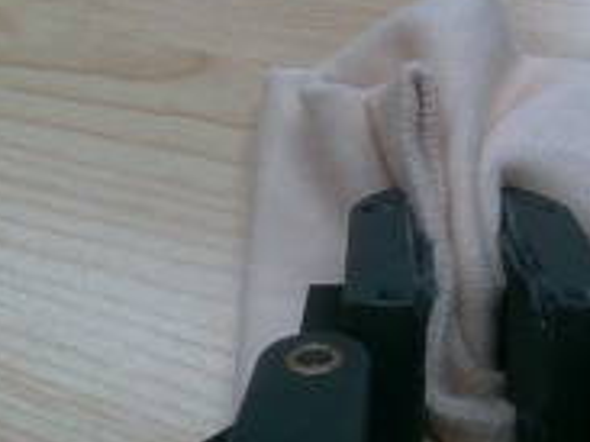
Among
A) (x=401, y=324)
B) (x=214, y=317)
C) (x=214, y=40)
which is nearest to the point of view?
(x=401, y=324)

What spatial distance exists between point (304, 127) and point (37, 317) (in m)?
0.055

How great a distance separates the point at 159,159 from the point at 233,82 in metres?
0.022

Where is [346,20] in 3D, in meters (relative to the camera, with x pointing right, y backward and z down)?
(0.011, -0.147, -0.042)

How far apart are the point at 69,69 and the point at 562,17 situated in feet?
0.336

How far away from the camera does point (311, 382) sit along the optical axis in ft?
0.217

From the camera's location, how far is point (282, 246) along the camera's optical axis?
10.4 centimetres

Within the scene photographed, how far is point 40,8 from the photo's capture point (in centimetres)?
16.0

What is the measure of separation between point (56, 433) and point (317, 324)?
0.055 metres

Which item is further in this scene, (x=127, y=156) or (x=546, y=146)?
(x=127, y=156)

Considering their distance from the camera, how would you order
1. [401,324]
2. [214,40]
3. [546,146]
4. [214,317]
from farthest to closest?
[214,40], [214,317], [546,146], [401,324]

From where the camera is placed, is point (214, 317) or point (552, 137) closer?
point (552, 137)

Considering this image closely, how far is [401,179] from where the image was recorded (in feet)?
0.311

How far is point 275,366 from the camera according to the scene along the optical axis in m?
0.069

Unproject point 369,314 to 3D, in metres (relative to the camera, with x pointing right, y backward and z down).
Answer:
(0.008, -0.072, 0.010)

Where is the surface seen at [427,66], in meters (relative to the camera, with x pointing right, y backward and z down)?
(0.019, -0.098, -0.022)

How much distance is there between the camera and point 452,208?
0.295 ft

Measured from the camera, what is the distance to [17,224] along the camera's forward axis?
0.440 ft

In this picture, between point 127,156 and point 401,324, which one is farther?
point 127,156

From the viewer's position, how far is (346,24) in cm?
14.7

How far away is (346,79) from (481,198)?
3.7 centimetres

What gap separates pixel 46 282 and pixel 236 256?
0.110 ft

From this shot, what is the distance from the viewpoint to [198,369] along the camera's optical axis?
0.379 feet
